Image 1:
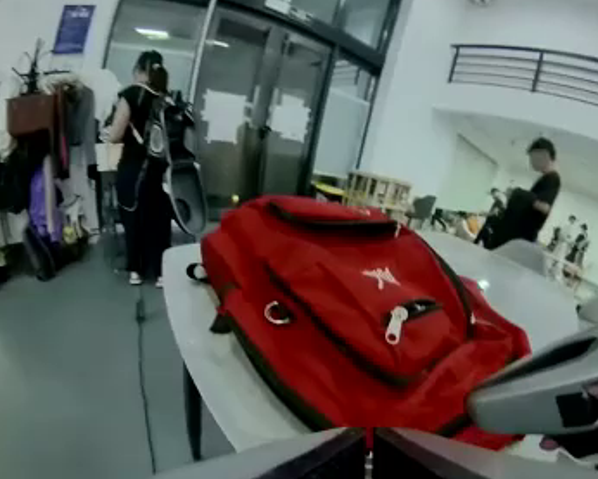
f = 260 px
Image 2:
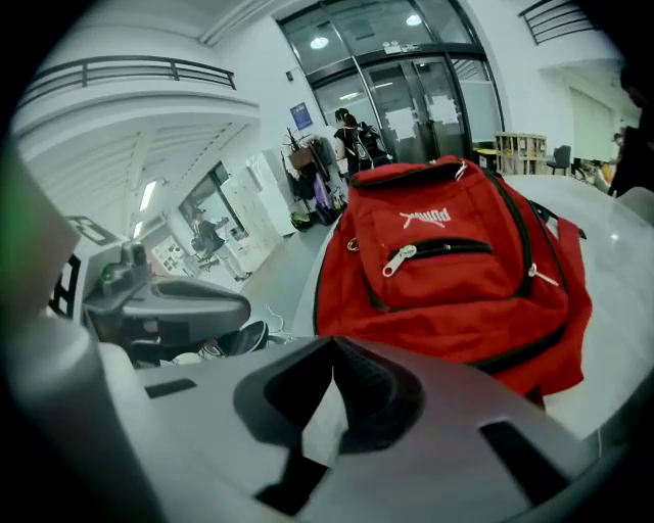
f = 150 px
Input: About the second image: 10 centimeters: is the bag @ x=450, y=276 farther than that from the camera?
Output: Yes
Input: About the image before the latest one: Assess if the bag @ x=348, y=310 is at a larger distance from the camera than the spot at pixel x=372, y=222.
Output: No
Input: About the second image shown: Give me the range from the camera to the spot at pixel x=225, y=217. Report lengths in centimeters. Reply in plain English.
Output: Its depth is about 351.4 centimeters.
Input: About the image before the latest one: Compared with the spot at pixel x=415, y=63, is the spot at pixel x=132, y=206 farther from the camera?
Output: No
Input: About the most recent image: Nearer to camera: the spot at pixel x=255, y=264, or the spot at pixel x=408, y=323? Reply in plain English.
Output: The spot at pixel x=408, y=323 is closer to the camera.
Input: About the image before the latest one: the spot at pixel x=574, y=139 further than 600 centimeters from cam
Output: No
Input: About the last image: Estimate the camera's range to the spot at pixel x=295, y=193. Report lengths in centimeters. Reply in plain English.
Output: About 252.4 centimeters.
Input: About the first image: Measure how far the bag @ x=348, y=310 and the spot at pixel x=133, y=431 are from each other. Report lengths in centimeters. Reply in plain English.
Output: About 108.0 centimeters apart.
